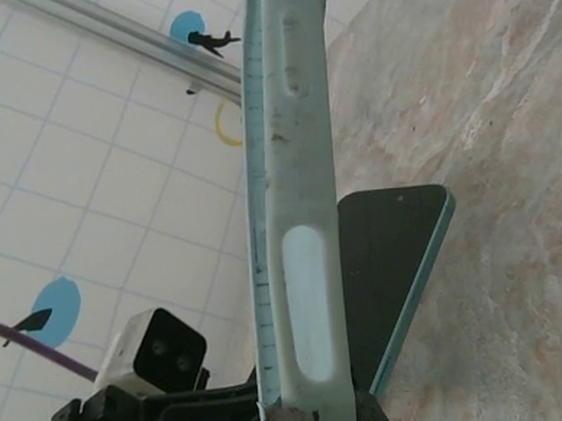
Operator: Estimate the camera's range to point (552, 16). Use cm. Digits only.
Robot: 29.9
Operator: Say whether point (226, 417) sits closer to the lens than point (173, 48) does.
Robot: yes
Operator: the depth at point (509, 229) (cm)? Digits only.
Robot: 27.1
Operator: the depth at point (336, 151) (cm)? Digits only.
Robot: 54.4
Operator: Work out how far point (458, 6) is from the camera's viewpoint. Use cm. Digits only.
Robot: 41.0
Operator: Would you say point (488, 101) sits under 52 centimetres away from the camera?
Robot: yes
